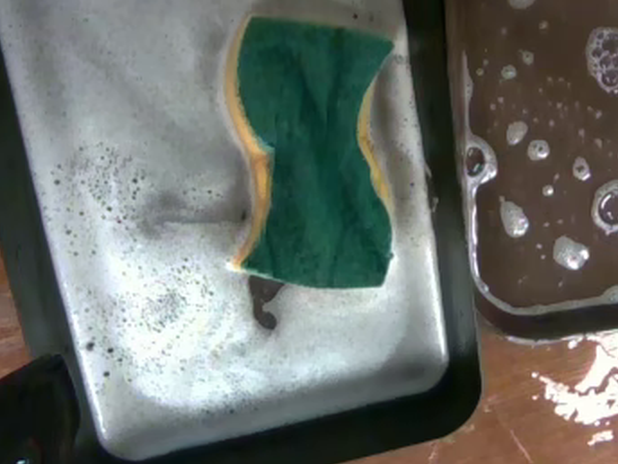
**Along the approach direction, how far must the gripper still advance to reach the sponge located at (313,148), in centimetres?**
17.4 cm

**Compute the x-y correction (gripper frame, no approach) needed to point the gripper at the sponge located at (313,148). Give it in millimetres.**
Left 25 mm, down 33 mm

